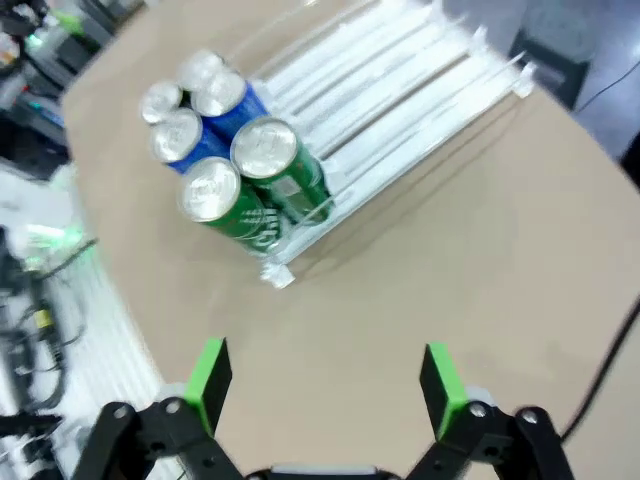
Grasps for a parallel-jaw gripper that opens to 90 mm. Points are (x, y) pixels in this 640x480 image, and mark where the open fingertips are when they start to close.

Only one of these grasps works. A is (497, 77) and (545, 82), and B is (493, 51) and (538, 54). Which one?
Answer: A

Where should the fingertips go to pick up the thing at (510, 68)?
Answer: [[500, 78], [538, 77]]

